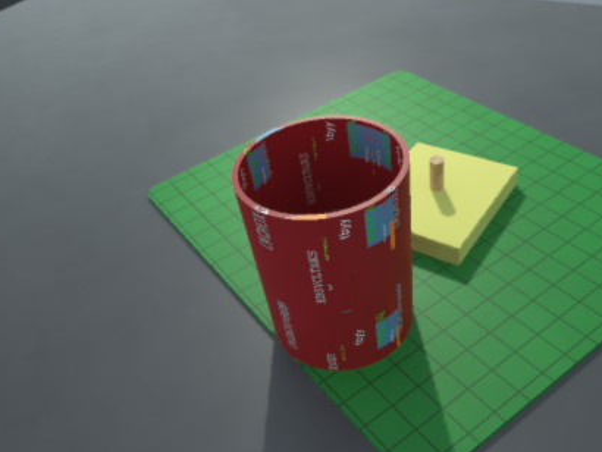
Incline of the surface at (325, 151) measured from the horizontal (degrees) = 89
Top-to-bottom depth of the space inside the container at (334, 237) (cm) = 9
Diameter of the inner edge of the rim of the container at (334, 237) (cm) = 7
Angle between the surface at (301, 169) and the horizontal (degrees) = 89
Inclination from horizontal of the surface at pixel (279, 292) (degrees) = 89
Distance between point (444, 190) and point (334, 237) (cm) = 16
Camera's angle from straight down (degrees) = 50
